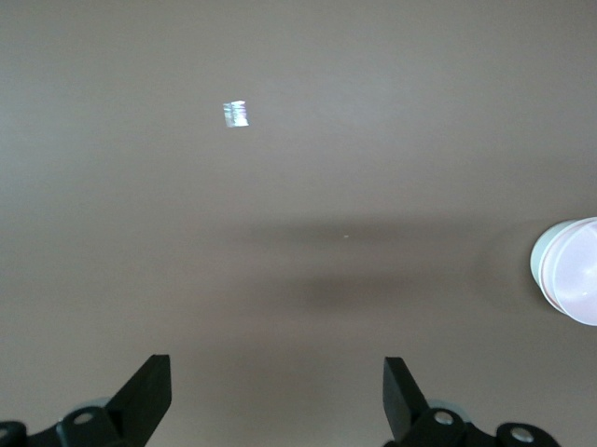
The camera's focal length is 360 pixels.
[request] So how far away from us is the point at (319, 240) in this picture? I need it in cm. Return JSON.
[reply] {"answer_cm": 46.5}
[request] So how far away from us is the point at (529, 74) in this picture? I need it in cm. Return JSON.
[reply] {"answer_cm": 40.2}
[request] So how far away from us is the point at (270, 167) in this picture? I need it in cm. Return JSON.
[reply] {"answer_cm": 45.5}
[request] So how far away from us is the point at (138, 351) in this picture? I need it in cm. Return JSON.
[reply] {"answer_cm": 52.7}
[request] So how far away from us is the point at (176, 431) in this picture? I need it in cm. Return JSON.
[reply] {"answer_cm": 54.7}
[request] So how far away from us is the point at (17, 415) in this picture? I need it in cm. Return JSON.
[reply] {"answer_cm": 57.6}
